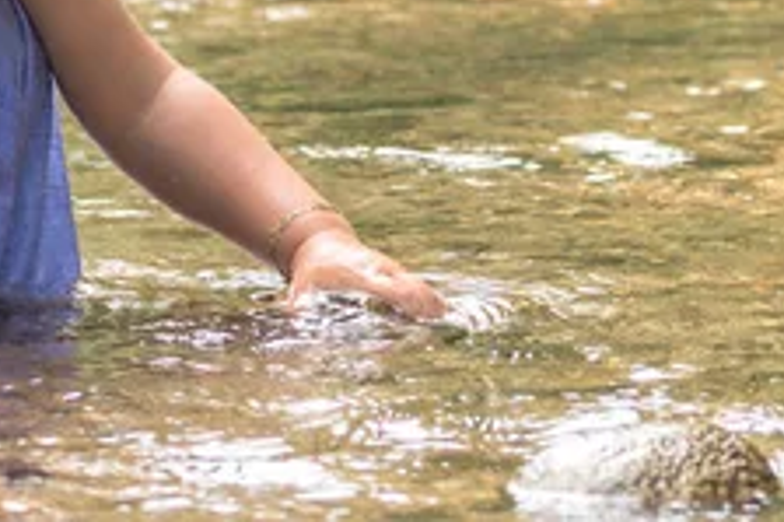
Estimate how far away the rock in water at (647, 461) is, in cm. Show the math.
Edges: (515, 481), (780, 479)
Real span: about 19.8 cm
Span in the image = sqrt((780 - 515)^2 + (481 - 479)^2) = 265 px
Focal length: about 3840 px
Depth = focal length * real span / span in the image = 3840 * 19.8 / 265 = 286.9 cm
